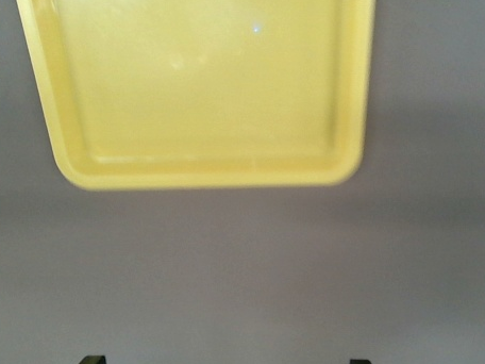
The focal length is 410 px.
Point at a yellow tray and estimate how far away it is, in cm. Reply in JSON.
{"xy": [186, 71], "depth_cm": 44.0}
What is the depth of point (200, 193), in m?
0.49
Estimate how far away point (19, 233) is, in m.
0.52
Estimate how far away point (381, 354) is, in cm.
59.8
